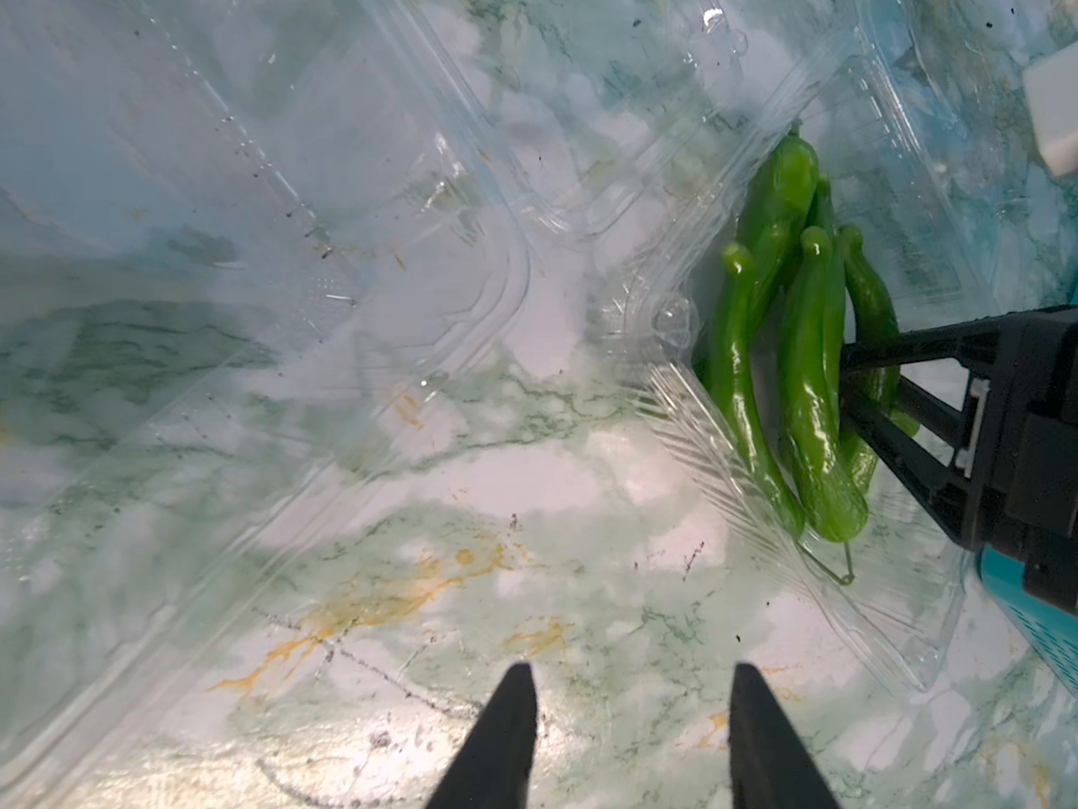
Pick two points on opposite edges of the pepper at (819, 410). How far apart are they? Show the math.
Actual size ≈ 10.9 cm
Edges: (802, 234), (832, 541)
Apparent size = √((832 − 802)² + (541 − 234)²) = 308 px
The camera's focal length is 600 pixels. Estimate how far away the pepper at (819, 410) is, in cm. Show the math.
Depth = focal length × actual size / apparent size = 600 × 10.9 / 308 = 21.2 cm
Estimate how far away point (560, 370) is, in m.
0.19
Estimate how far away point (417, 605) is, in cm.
17.0
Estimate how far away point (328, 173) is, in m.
0.15
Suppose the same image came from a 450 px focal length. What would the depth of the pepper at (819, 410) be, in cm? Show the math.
Depth = focal length × actual size / apparent size = 450 × 10.9 / 308 = 15.9 cm
